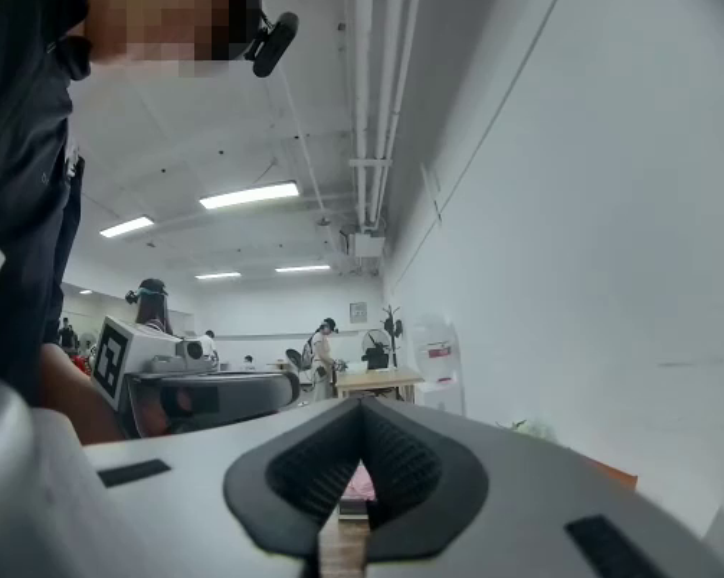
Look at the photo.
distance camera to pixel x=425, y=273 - 2.2 metres.
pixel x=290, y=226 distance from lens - 4.2 metres.
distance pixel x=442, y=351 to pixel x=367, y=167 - 2.0 metres.
